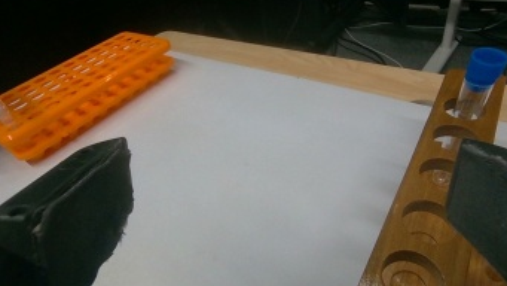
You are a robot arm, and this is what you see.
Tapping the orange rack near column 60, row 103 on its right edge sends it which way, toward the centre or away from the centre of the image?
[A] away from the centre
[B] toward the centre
A
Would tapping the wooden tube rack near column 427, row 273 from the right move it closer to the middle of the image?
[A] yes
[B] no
A
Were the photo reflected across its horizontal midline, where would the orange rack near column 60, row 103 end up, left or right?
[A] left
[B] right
A
